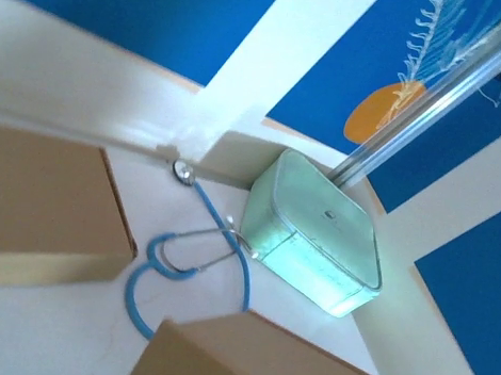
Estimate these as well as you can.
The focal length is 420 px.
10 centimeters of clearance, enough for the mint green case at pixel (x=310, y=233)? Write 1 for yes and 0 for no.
0

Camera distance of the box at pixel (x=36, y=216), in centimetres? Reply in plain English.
I'd say 38.9 centimeters.

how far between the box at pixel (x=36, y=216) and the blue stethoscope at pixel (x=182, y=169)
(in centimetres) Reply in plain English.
Straight line: 29.2 centimeters.

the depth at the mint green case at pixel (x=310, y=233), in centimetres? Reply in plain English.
About 65.8 centimeters from the camera.

